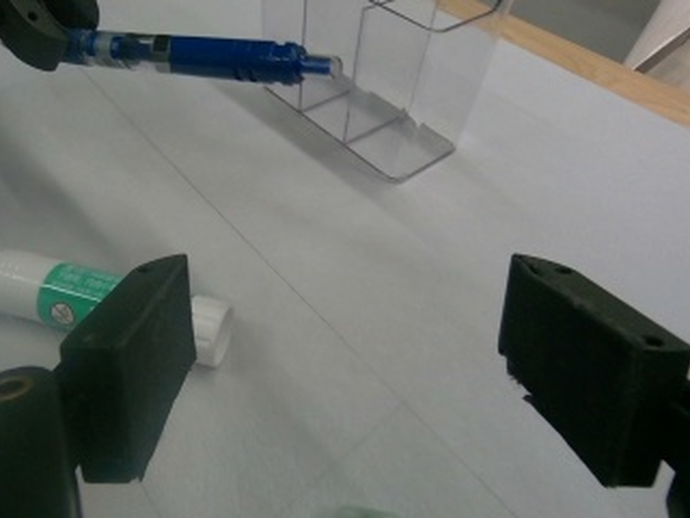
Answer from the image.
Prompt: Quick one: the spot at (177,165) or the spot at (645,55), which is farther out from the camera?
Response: the spot at (645,55)

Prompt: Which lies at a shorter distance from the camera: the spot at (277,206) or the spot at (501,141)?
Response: the spot at (277,206)

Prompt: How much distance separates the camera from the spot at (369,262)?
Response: 22.5 cm

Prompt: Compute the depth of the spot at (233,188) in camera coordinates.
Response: 24.6 cm

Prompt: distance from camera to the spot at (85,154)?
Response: 24.9 cm

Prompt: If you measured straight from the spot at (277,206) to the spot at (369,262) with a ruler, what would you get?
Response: 5.8 cm

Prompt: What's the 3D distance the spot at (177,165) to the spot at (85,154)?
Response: 5.3 cm

